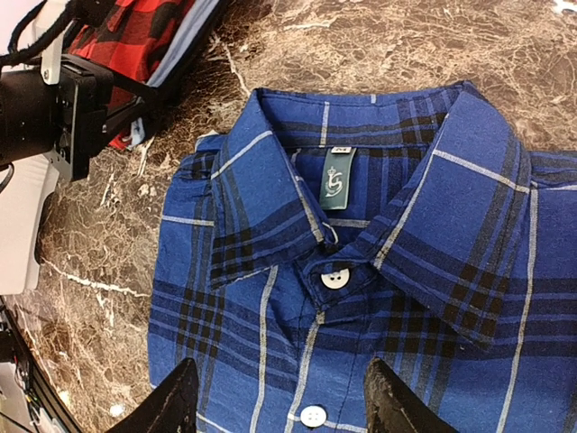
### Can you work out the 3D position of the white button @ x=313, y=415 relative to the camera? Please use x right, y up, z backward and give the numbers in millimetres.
(16, -96, -129)

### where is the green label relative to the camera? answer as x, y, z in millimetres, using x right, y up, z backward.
(31, 31, -156)

